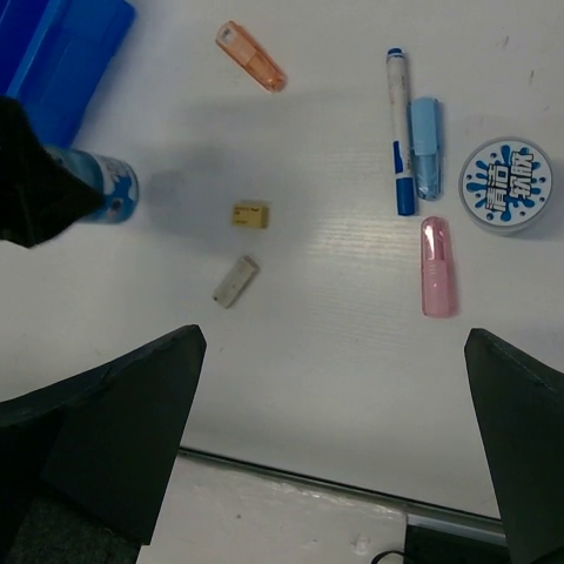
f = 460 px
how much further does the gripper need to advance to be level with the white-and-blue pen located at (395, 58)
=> It's 0.318 metres.
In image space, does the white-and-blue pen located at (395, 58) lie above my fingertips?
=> Yes.
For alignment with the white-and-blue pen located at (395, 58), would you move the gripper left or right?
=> right
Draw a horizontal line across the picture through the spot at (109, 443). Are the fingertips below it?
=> No.
